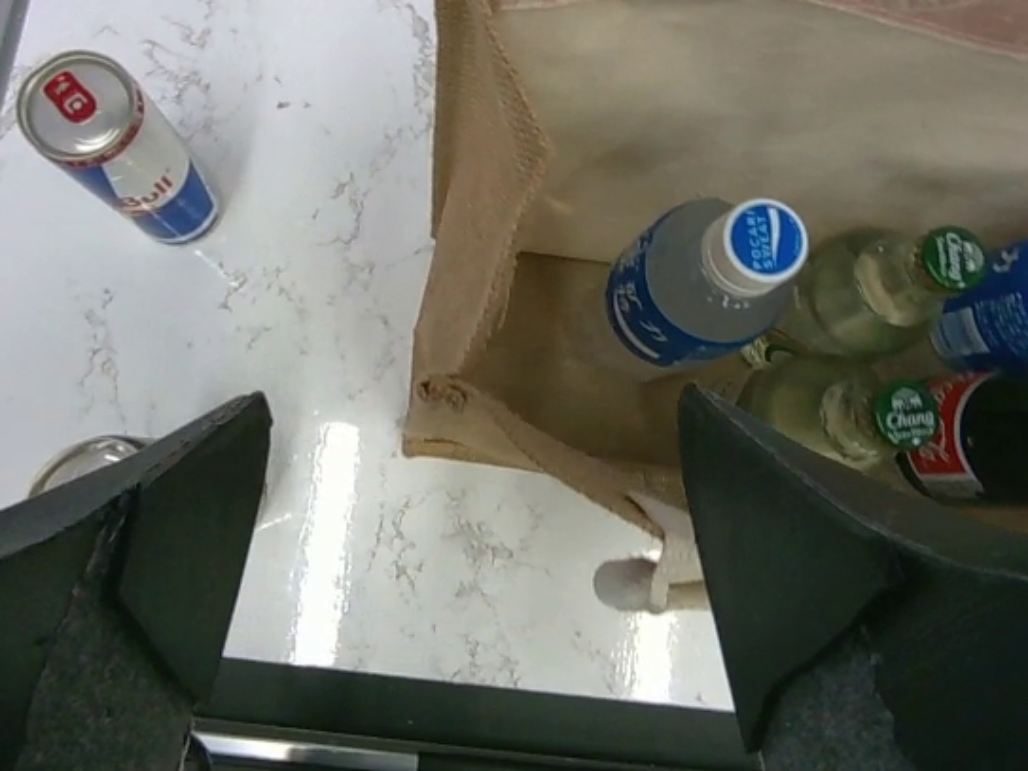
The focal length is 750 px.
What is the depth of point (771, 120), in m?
0.314
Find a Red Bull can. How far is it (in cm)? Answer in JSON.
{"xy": [118, 150], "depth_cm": 32.6}
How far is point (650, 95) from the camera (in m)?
0.292
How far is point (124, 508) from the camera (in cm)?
9.0
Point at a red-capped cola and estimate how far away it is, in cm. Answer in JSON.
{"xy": [994, 440], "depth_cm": 28.7}
